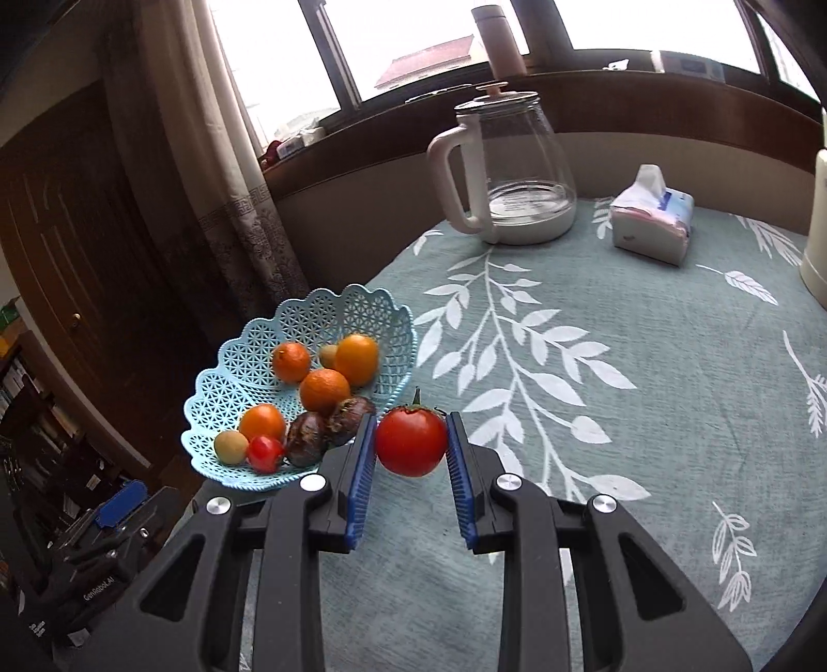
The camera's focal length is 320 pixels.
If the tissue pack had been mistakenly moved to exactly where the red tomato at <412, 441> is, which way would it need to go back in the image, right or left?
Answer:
right
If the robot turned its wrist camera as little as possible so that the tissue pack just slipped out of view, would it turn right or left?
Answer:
left
